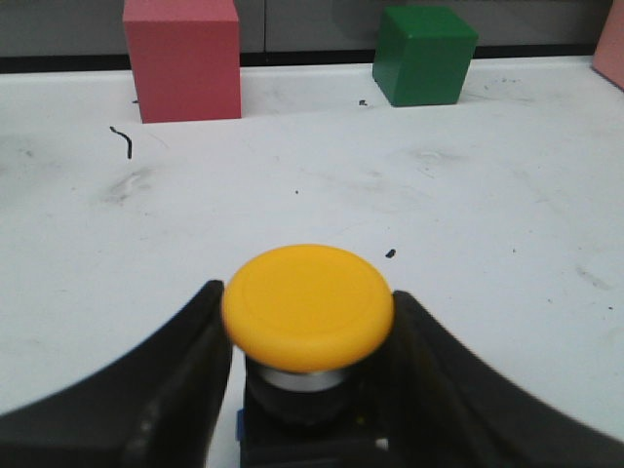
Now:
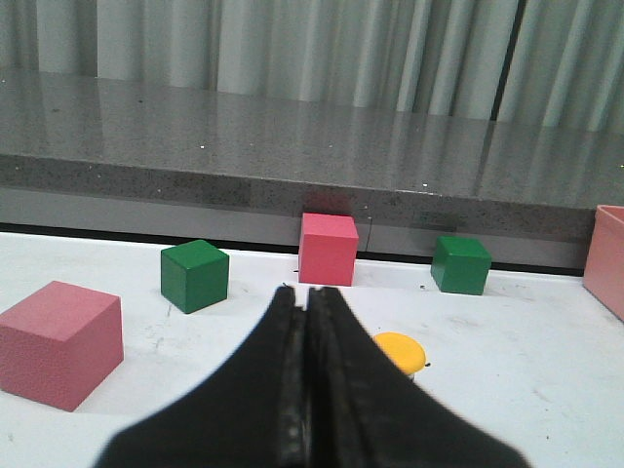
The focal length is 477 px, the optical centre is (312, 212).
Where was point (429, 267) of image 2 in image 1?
[370, 67]
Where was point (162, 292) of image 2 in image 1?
out of view
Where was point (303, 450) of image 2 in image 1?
on the gripper
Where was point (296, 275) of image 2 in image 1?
[136, 110]
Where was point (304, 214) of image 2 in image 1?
out of view
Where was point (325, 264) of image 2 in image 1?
[183, 83]
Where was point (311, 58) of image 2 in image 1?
out of view
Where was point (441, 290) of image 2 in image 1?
[392, 103]
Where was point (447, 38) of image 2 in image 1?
out of view
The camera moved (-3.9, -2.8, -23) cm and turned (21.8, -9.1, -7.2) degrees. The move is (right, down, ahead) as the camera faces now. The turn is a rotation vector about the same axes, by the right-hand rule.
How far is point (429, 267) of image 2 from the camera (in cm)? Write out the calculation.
Match in image 1: (370, 67)
Lens distortion: small
With the camera's turn undone = (370, 67) rotated by (-21.8, 9.1, 7.2) degrees = (452, 264)
Parallax in x = 452 - 429 = 23 px
Pixels from centre = 452 - 312 = 140 px
Depth = (focal length * move right - pixels from centre * move ahead) / parallax = (477 * (-3.9) - 140 * (-23)) / 23 = (-1860.3 - (-3220)) / 23 = 1359.7 / 23 = 59.1 cm
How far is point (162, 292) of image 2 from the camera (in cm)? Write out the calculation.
Match in image 1: out of view, so can't triangulate
Estimated depth ~ 47.5 cm
